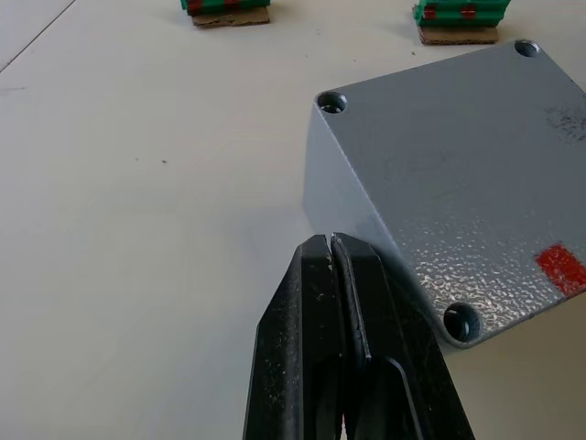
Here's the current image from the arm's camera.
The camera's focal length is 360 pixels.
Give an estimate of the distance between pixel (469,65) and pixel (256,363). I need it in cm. Approx. 9.7 cm
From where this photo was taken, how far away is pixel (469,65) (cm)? Approx. 10.1 cm
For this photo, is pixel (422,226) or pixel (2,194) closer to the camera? Pixel (422,226)
